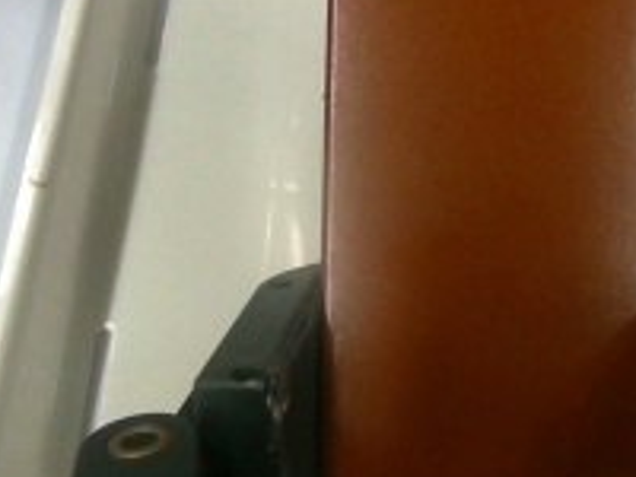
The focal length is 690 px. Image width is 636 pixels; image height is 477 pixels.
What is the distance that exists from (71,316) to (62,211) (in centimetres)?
2.7

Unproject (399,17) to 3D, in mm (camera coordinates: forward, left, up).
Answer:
(88, -10, 28)

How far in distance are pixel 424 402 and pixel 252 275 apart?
128mm

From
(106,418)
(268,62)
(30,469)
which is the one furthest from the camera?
(268,62)

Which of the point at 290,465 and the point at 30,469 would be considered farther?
the point at 30,469

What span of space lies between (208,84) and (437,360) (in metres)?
0.160

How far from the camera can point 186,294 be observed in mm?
200

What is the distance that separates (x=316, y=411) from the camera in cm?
8.3

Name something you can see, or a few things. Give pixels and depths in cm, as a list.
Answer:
- tray [52, 303]: 17.6 cm
- box [500, 227]: 8.2 cm

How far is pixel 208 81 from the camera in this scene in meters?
0.221

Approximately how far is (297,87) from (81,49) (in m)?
0.065

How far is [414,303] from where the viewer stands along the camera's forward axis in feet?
0.269

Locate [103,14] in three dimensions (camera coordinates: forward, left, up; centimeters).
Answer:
(19.7, 5.5, 5.9)

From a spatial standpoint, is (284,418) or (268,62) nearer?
(284,418)

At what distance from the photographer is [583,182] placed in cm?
8.2

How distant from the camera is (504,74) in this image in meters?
0.085

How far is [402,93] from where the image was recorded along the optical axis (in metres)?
0.087

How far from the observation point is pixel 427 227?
0.083 meters
